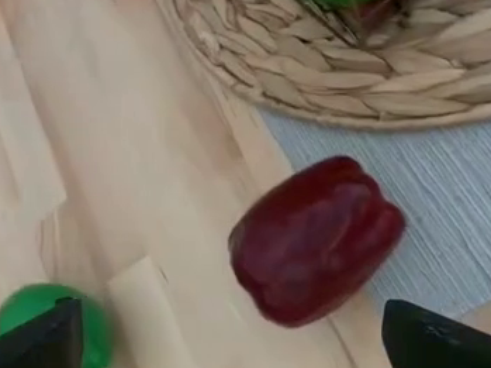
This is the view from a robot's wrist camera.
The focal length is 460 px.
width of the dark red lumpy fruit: 7.7 centimetres
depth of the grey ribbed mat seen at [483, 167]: 22.7 centimetres
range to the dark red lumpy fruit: 20.5 centimetres
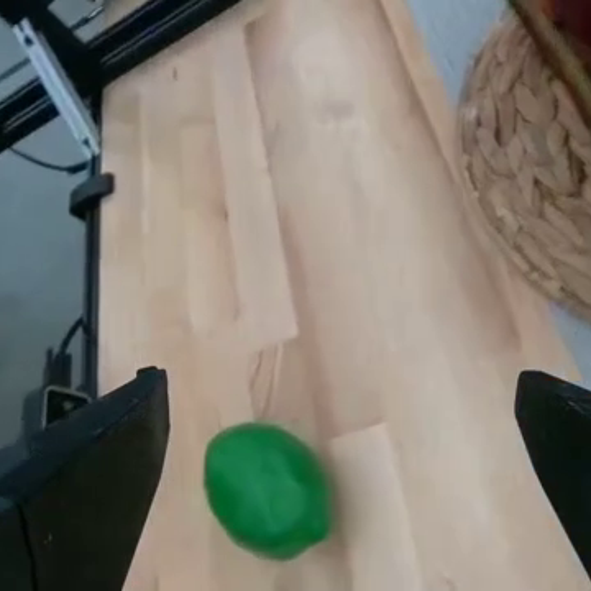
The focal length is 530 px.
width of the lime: 6.7 centimetres
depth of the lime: 29.1 centimetres
